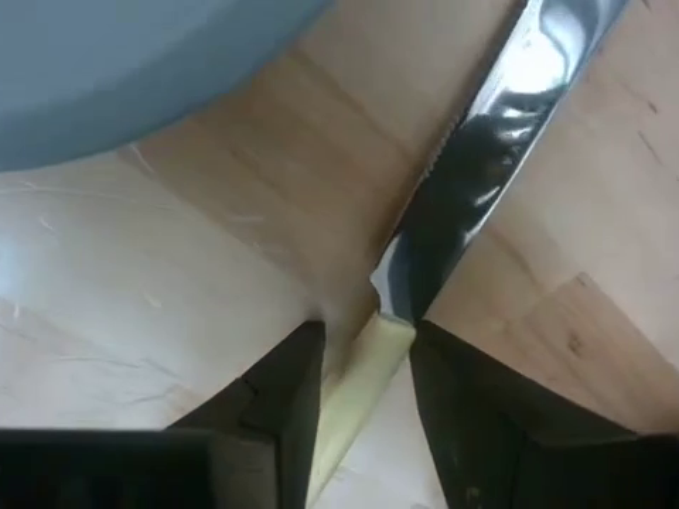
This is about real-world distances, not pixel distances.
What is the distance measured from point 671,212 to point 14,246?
0.407 ft

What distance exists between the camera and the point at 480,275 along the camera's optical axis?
96mm

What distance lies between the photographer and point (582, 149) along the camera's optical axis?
8.3cm

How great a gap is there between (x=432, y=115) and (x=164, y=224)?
0.164ft

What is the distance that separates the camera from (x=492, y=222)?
8.9cm

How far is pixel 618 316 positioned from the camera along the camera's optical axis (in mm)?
106

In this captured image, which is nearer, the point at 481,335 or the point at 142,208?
the point at 142,208

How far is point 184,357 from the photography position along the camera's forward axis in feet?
0.326

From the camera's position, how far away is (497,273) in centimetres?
9.6

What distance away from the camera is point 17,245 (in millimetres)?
81

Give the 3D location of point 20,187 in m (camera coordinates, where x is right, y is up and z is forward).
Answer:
(-0.054, 0.011, 0.075)

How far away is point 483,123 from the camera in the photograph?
0.079 m

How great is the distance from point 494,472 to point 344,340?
4.3 centimetres

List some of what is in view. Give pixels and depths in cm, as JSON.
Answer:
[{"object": "knife", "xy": [476, 168], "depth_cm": 8.4}]

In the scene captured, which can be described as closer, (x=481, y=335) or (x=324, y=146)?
(x=324, y=146)

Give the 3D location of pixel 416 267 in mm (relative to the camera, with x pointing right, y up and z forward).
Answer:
(15, -3, 93)

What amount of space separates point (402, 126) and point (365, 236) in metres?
0.022
